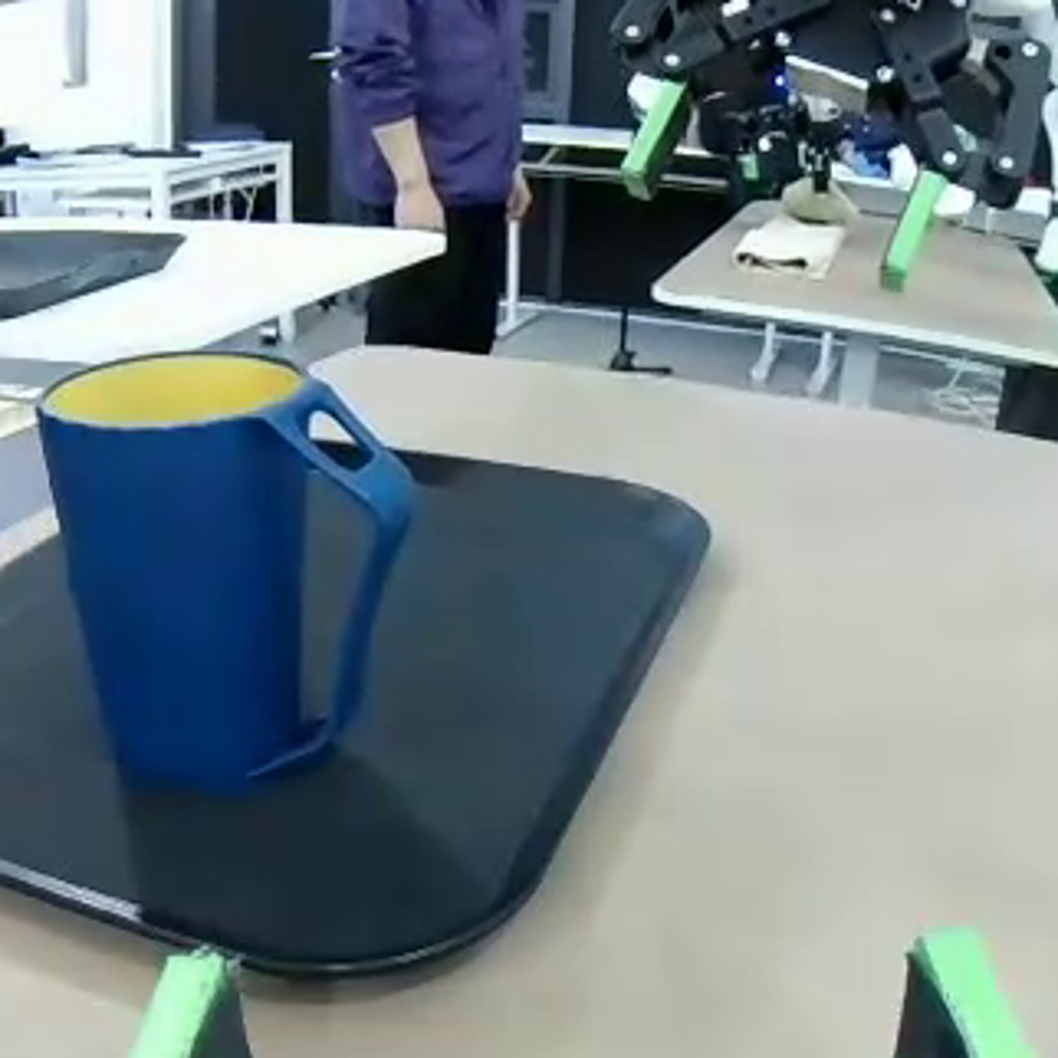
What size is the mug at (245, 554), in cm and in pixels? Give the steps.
Physical size ≈ 13.1 cm
Edges: (205, 354), (288, 769)
Size in pixels = √((288 − 205)² + (769 − 354)²) = 423 px
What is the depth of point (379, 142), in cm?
193.8
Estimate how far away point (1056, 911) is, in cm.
32.2
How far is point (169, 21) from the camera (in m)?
4.541
